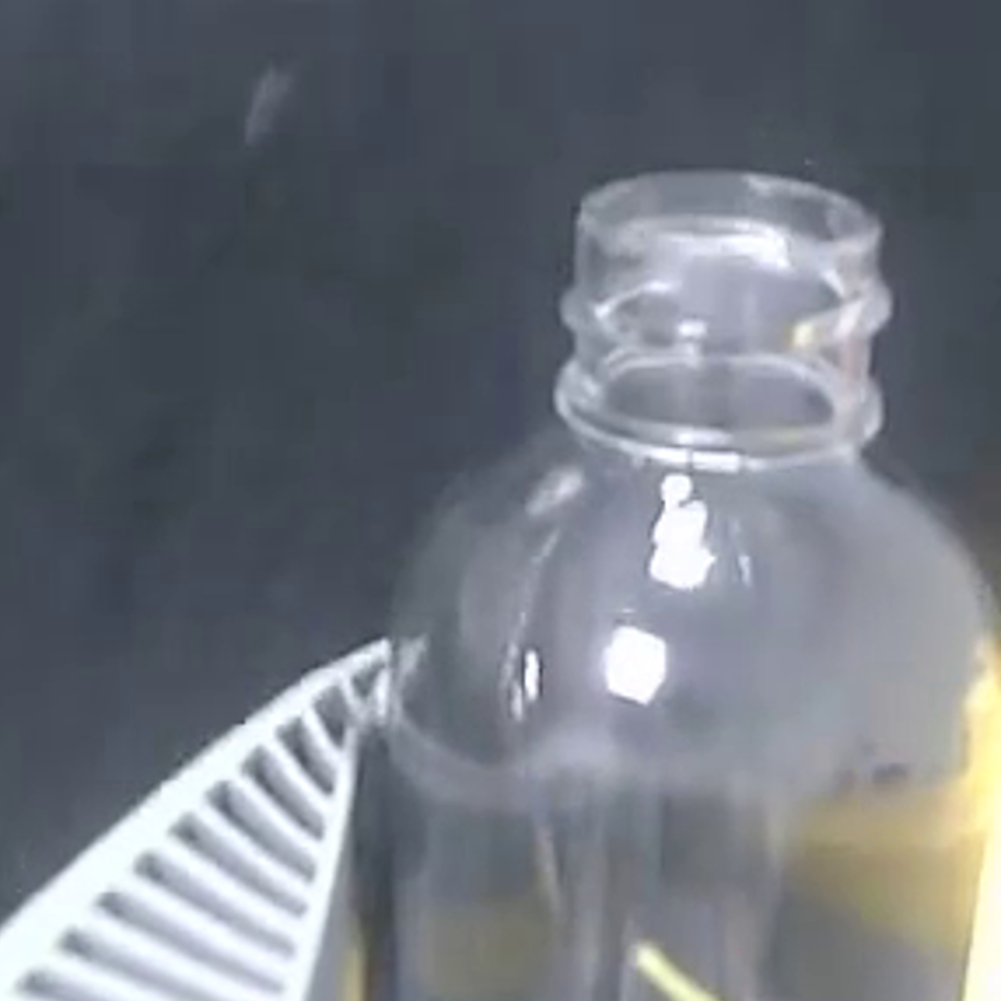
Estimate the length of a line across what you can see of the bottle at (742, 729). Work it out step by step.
Real size ≈ 4.0 cm
Endpoints: (386, 729), (978, 729)
Size in pixels = 978 - 386 = 592 px
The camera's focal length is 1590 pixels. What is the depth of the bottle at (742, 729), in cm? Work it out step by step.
Depth = focal length * real size / size in pixels = 1590 * 4.0 / 592 = 10.7 cm
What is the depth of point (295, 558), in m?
0.240
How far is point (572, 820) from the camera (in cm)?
9.8
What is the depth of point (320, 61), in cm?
29.7
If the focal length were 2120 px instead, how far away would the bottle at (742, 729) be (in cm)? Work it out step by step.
Depth = focal length * real size / size in pixels = 2120 * 4.0 / 592 = 14.3 cm
